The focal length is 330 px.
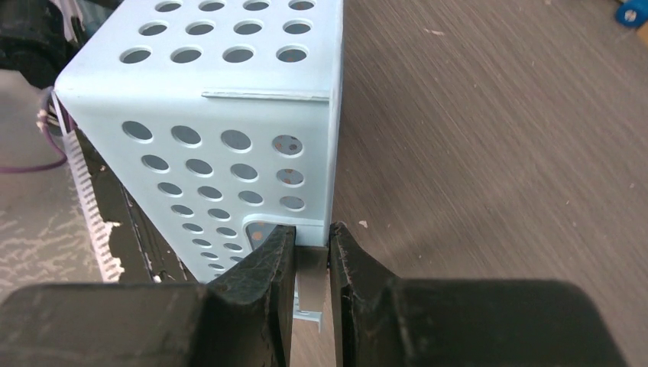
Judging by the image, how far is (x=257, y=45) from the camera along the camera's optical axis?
90mm

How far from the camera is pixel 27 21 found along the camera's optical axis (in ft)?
1.162

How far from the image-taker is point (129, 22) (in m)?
0.102

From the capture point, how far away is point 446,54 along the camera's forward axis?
37.9cm

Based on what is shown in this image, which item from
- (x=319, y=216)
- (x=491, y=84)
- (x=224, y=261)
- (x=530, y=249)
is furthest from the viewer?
(x=491, y=84)

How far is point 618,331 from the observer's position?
294mm

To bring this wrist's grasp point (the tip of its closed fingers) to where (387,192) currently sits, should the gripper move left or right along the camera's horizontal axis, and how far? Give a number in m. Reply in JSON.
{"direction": "right", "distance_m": 0.077}

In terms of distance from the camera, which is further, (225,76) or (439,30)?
(439,30)

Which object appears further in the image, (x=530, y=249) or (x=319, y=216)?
(x=530, y=249)

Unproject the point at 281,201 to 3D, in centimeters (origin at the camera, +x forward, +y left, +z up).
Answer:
(11.5, 1.3, -0.5)

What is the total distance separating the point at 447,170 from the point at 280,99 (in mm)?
311

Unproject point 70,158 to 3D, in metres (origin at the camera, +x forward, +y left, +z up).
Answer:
(0.469, 0.358, 0.042)

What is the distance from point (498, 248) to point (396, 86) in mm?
207

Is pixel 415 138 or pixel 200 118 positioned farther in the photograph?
pixel 415 138

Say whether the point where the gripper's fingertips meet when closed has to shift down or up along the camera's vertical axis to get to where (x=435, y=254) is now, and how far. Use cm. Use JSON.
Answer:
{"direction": "down", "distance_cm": 5.1}

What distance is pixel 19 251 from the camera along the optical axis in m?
0.458

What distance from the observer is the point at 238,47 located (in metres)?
0.091

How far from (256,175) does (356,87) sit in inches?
12.50

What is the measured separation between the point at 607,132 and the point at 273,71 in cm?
38.6

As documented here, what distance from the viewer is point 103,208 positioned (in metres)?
0.440

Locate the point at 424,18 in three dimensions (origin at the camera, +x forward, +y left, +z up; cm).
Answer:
(39.4, -12.5, 20.2)

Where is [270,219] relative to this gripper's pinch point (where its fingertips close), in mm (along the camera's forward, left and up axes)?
(-24, 16, 6)

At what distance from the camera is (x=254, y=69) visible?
0.085 metres

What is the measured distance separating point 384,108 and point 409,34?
3.83 inches

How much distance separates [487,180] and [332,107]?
31.4 centimetres

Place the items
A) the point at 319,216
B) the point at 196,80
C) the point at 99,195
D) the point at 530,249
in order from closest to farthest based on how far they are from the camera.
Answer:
the point at 196,80 → the point at 319,216 → the point at 530,249 → the point at 99,195

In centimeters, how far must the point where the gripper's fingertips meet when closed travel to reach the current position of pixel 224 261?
5.1
